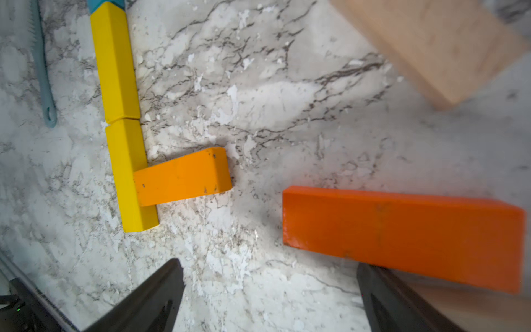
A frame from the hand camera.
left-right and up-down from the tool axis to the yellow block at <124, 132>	left by 12.2 cm, up by 4.1 cm
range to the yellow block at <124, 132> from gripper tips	15.6 cm
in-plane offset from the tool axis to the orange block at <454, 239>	right by 6.7 cm, up by 3.5 cm
